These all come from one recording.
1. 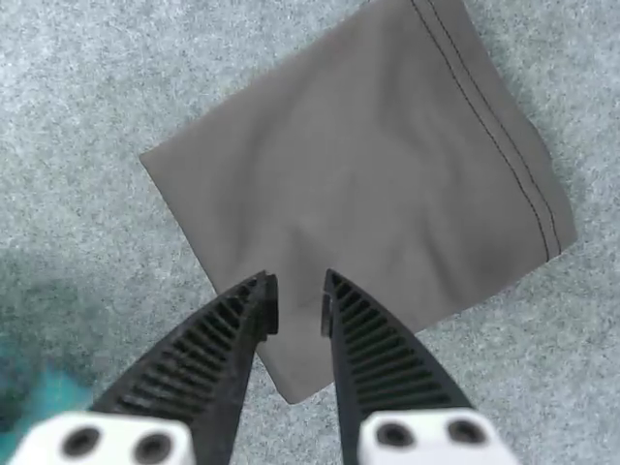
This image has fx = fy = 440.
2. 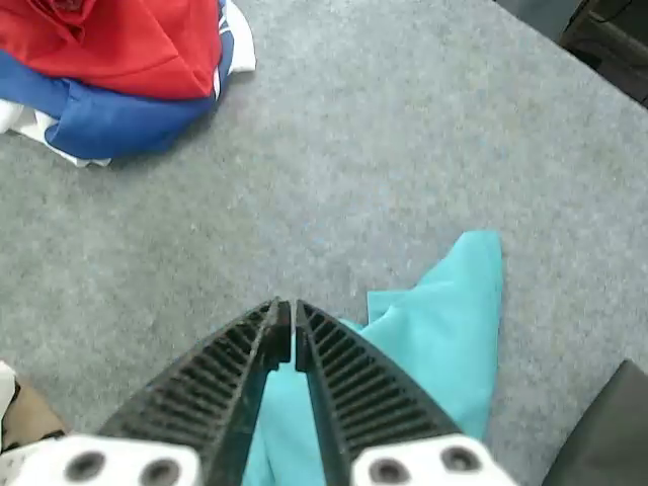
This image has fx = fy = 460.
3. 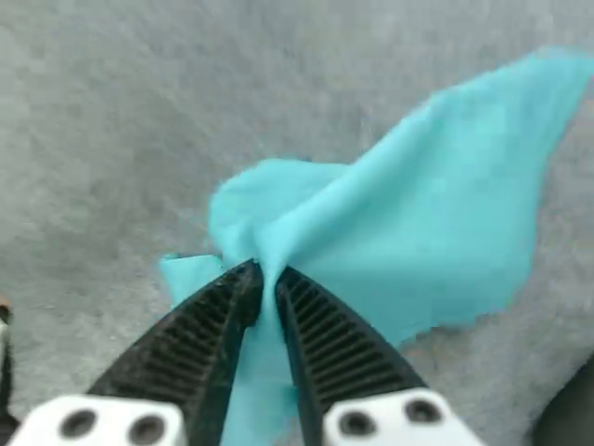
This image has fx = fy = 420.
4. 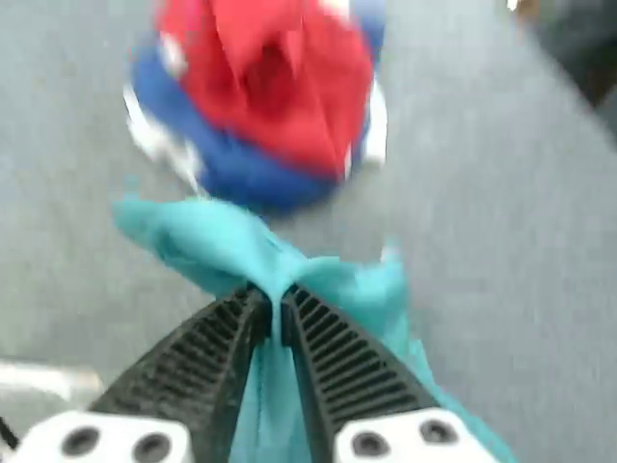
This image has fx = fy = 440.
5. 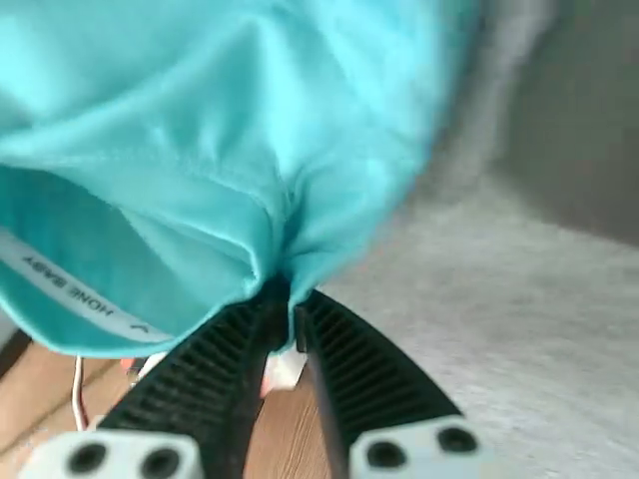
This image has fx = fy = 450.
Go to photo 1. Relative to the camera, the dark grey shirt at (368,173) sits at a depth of 21.8 centimeters.
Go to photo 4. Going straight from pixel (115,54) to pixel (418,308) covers 37.0 centimeters.
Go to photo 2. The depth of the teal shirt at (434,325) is 34.0 centimeters.
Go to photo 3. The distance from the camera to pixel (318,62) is 21.7 centimeters.
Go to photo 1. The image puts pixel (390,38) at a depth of 20.4 centimeters.
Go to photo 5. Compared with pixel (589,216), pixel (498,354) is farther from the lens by 6.1 centimeters.
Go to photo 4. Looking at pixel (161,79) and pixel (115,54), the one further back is pixel (115,54).
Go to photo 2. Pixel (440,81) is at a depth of 39.2 centimeters.
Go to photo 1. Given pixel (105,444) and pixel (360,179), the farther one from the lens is pixel (360,179).
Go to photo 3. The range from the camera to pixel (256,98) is 21.9 centimeters.
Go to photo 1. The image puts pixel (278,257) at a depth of 22.9 centimeters.
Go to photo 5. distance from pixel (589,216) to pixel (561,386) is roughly 9.3 centimeters
